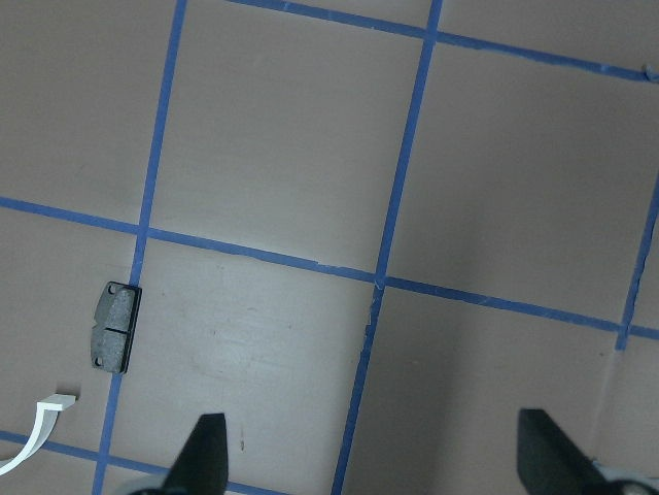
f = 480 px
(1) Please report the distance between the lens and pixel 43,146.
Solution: It's 47.4 cm away.
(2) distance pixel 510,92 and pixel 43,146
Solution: Roughly 46.0 cm.
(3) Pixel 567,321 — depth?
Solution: Close to 46.7 cm.
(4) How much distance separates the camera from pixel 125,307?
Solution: It's roughly 47.1 cm from the lens.
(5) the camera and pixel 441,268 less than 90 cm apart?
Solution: yes
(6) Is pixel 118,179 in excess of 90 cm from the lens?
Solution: no
